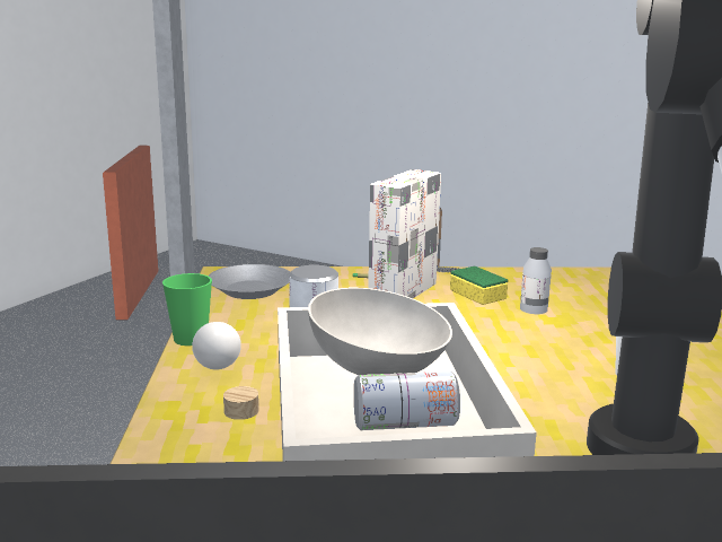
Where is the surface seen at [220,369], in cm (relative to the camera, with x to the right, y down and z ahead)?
(-19.7, 13.9, 111.7)

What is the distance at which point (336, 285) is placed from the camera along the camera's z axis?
1.180 meters

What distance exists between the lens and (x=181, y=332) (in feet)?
3.887

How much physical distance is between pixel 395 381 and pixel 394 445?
0.148 m

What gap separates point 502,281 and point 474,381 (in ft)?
1.324

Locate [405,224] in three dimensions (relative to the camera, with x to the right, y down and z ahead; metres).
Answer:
(0.075, -0.078, 1.318)

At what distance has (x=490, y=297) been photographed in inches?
54.17

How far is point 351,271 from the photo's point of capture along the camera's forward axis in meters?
1.537

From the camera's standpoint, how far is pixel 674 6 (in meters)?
0.451

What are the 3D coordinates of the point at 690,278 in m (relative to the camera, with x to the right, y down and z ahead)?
(0.345, 0.008, 0.813)

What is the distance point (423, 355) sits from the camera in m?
0.958

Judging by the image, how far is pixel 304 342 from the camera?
1149 millimetres

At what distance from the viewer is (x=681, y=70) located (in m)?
0.443

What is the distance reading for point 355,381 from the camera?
94.8cm
